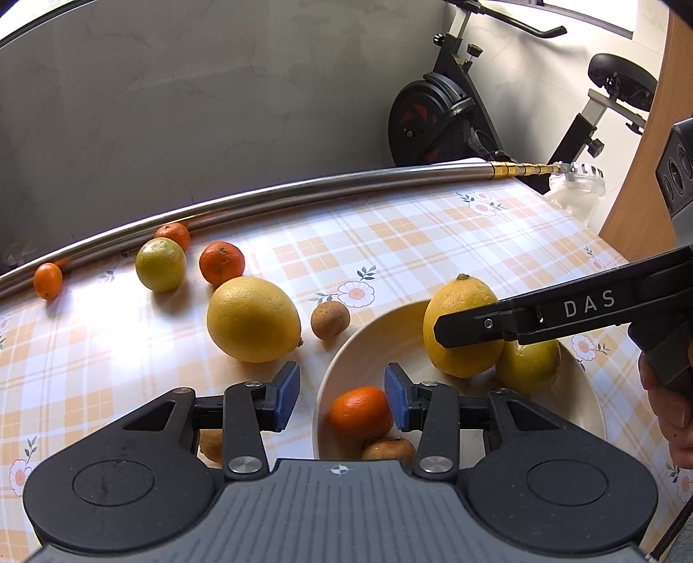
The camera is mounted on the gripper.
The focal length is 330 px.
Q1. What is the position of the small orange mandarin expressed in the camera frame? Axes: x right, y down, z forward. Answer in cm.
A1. (1.0, 5.8, 15.1)

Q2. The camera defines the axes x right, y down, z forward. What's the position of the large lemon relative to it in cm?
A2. (-5.1, 1.6, 18.6)

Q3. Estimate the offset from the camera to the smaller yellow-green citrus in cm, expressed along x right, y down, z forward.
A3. (12.2, 4.8, 18.0)

